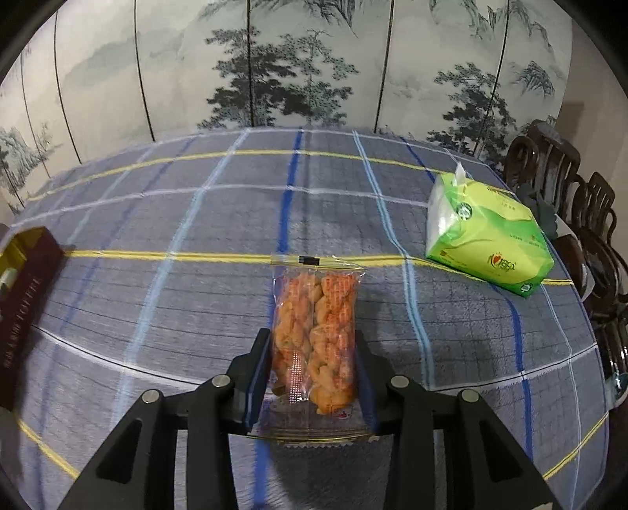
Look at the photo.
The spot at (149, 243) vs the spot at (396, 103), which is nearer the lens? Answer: the spot at (149, 243)
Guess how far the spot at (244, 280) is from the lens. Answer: roughly 181 millimetres
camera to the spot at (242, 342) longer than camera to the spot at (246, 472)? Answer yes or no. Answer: yes
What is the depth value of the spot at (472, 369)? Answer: roughly 136 millimetres
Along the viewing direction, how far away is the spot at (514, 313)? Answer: roughly 157 millimetres
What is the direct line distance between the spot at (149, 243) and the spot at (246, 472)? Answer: roughly 218 millimetres
